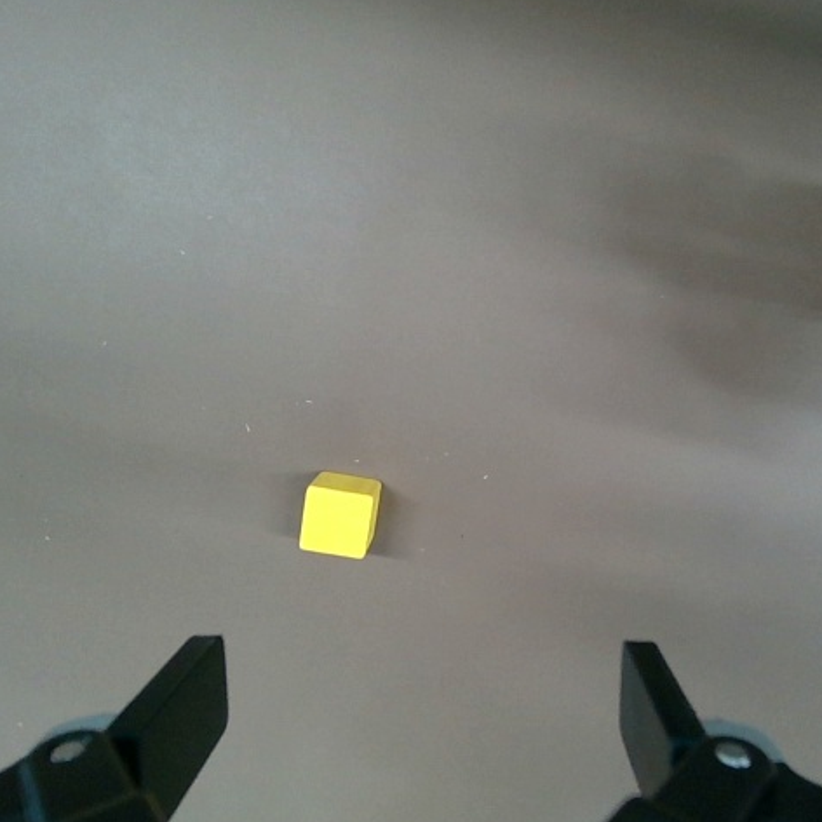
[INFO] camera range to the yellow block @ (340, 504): 0.494 meters
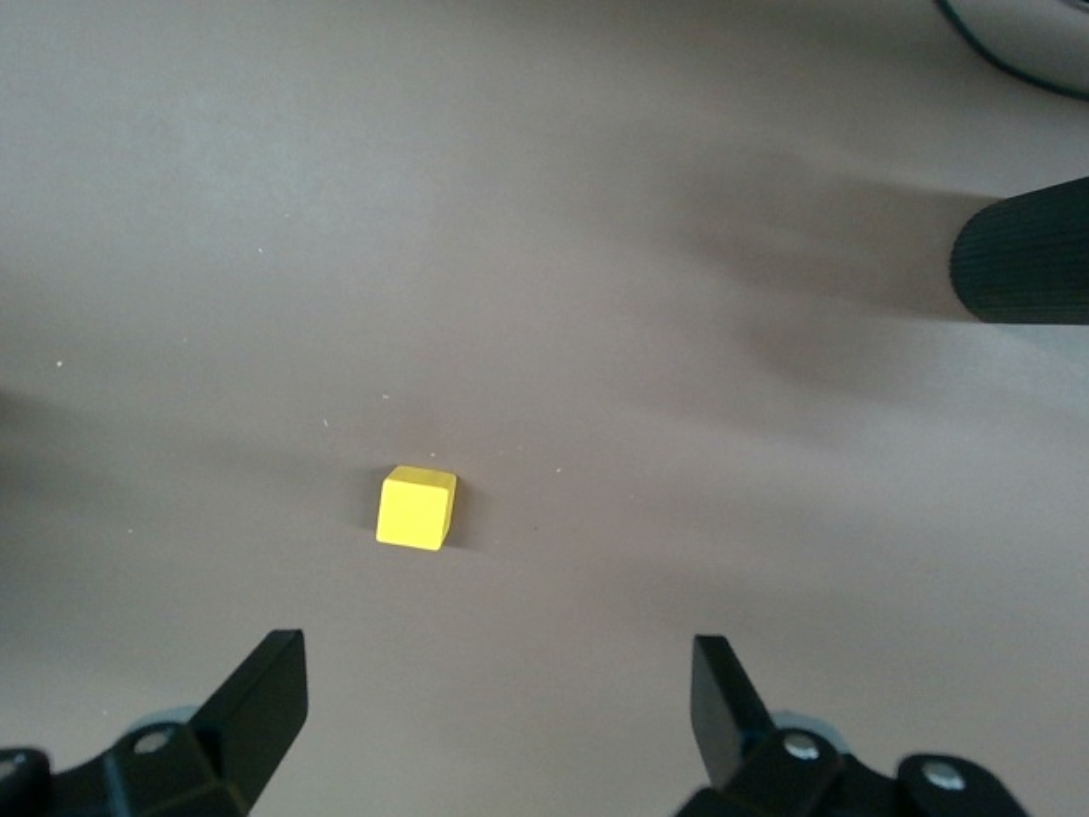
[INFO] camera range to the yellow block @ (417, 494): 0.494 meters
